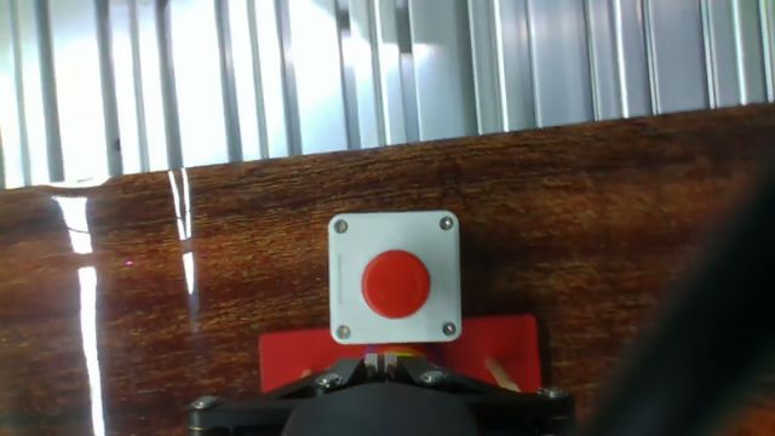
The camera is 36.8 cm above the table.
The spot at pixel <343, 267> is 7.0 cm above the table.
